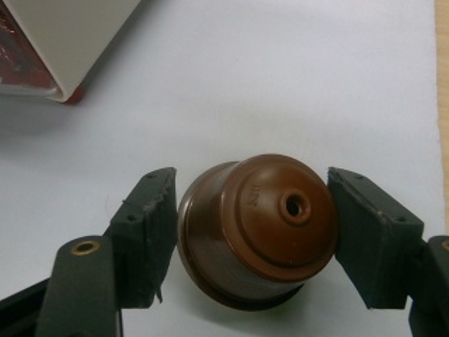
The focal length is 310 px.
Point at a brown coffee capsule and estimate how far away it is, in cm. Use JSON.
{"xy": [256, 222], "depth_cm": 7.7}
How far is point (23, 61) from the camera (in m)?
0.128
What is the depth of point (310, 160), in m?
0.148
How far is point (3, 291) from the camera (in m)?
0.121
